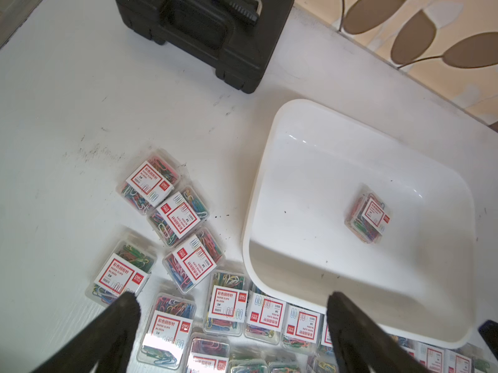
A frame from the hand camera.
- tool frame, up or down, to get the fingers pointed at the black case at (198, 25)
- up
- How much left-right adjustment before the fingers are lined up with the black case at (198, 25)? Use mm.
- 54 mm to the left
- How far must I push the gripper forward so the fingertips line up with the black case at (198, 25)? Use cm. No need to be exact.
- 32 cm
